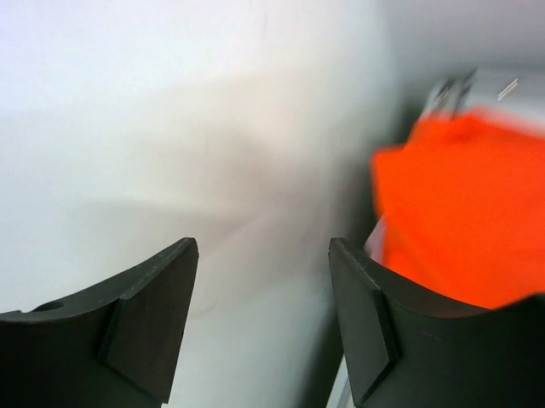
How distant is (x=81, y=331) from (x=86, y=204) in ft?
0.32

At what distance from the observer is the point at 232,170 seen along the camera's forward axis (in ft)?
0.69

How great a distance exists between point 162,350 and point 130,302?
3.2cm

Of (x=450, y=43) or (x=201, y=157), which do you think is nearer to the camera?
(x=201, y=157)

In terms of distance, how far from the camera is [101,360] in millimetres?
69

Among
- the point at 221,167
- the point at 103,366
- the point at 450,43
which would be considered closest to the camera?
the point at 103,366

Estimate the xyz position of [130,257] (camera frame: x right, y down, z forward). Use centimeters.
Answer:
(-7.3, 2.6, 16.8)

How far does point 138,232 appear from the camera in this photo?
6.62 inches

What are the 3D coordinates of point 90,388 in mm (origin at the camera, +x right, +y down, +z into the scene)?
(-38, 38, 68)

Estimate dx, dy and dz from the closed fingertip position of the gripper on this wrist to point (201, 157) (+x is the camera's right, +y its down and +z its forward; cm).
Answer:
(-3.5, -4.4, 3.7)

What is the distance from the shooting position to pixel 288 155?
0.825 feet

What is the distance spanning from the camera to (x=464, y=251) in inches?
9.20

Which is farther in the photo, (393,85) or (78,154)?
(393,85)

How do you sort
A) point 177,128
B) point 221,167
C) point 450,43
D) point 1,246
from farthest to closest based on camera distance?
1. point 450,43
2. point 221,167
3. point 177,128
4. point 1,246

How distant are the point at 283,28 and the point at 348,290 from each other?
17.2 cm

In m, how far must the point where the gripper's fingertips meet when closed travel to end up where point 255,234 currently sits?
0.10

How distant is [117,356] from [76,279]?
9.1 cm

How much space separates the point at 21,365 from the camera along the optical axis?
0.05m

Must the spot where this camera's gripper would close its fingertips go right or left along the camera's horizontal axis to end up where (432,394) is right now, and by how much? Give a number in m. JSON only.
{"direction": "right", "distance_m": 0.035}

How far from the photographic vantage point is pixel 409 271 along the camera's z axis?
0.869 ft

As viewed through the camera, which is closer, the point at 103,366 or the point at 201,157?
the point at 103,366

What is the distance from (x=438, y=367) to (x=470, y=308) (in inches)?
0.73

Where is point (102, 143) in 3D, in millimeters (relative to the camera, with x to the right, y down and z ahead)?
(-74, -28, 143)

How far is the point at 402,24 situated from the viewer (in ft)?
1.03

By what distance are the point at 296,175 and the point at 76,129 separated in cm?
16.6

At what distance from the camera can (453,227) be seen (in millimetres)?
241

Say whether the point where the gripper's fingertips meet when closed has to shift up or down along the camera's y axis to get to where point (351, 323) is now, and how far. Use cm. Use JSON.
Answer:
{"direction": "down", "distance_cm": 2.2}
